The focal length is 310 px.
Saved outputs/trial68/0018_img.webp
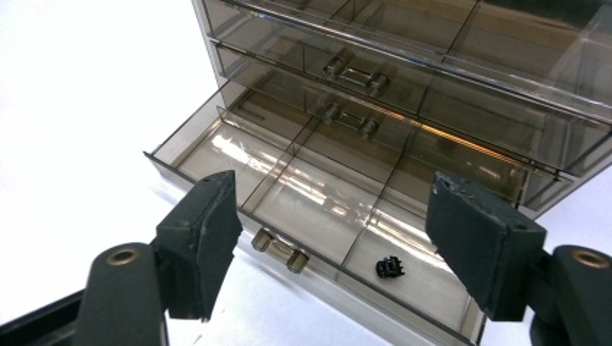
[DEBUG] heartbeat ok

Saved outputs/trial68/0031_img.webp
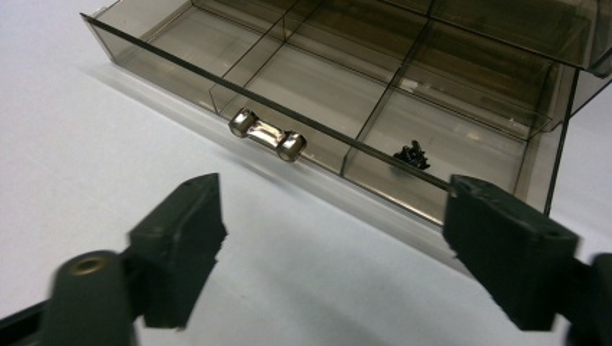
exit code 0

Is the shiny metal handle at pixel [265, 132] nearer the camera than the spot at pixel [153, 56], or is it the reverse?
shiny metal handle at pixel [265, 132]
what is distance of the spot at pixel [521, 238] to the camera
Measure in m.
0.063
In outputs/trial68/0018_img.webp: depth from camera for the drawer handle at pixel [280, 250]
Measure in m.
0.184
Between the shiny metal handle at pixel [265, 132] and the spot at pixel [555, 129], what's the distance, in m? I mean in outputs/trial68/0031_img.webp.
0.143
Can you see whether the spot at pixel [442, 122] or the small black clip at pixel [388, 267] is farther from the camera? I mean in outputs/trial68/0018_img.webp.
small black clip at pixel [388, 267]
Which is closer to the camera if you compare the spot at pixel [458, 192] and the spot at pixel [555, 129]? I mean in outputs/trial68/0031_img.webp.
spot at pixel [458, 192]
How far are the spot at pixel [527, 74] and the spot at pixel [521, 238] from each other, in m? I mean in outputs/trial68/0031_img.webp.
0.165
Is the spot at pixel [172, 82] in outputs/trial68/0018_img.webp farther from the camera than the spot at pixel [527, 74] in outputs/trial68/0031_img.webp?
yes
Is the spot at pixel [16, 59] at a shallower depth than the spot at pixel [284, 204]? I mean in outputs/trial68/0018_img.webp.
no
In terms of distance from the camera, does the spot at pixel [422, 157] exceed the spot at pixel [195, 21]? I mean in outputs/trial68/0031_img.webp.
no
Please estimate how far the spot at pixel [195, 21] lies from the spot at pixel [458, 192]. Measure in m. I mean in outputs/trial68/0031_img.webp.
0.194
